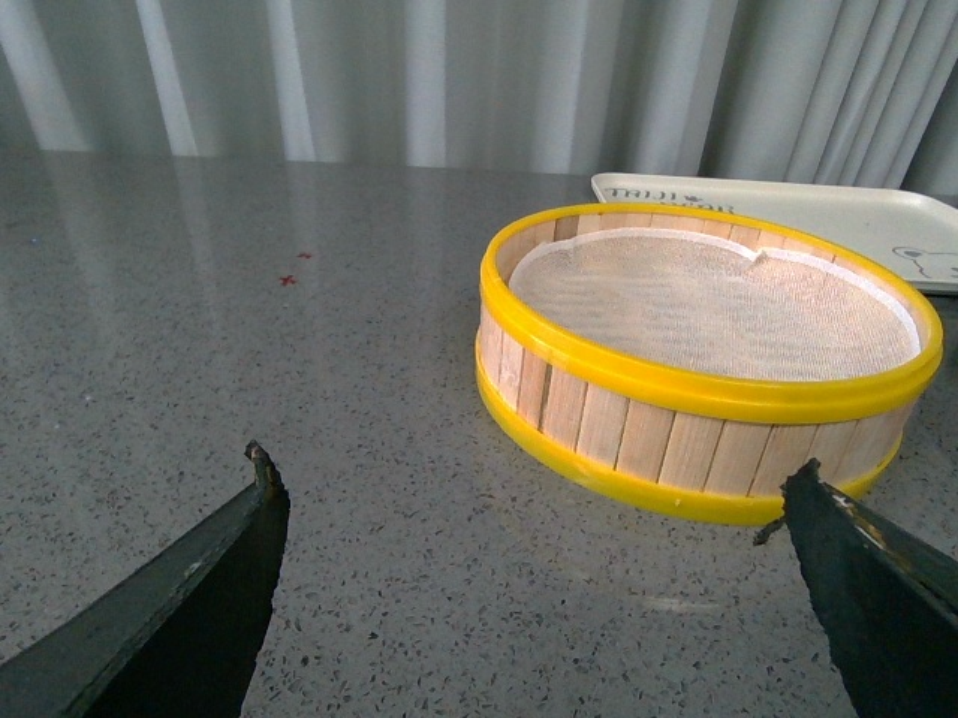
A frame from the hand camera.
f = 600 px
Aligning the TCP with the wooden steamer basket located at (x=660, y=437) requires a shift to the right.
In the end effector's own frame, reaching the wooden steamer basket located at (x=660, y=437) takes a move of 0.060 m to the right, 0.065 m down and 0.103 m forward.
